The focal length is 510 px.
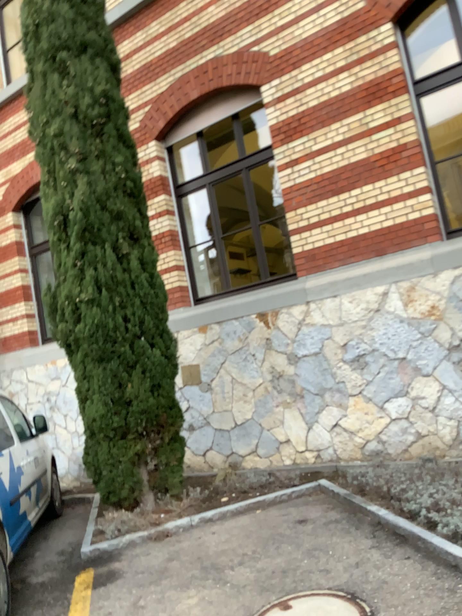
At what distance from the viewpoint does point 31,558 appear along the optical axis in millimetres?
4438

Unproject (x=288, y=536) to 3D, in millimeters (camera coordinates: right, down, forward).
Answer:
(461, 1842, 3959)

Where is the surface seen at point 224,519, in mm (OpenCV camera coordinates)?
(-56, 2009, 4652)

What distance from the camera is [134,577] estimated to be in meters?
3.80

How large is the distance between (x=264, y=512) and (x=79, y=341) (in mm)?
2382

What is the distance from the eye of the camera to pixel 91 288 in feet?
16.3

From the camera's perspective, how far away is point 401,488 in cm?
376

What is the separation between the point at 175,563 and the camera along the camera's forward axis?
389 cm

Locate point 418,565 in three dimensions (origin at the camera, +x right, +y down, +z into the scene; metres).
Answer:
(1.14, 1.59, 3.05)

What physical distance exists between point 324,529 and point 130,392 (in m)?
2.16

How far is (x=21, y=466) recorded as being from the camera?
4598mm

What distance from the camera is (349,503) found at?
14.3 ft

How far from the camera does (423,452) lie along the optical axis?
14.6 feet

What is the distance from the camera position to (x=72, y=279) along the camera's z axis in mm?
4977
